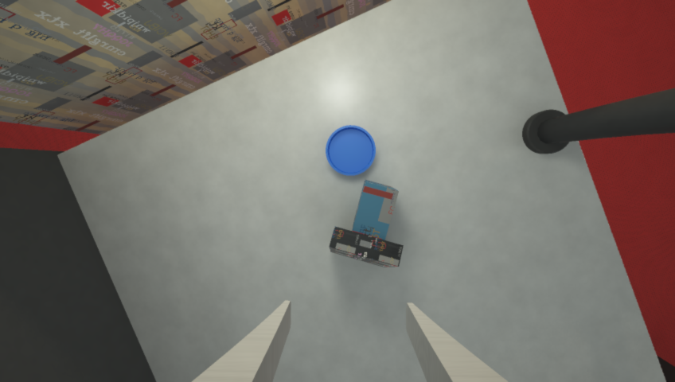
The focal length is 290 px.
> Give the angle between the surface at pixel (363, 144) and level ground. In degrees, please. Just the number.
0
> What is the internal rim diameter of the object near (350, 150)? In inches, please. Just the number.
3.9
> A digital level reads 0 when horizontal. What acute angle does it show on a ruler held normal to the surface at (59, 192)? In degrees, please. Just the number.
0
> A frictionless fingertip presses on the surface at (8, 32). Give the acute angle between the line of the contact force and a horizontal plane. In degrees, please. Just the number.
0
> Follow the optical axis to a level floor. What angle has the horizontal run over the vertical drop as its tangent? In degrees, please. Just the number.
7
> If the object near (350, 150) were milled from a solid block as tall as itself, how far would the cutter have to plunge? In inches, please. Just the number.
0.6
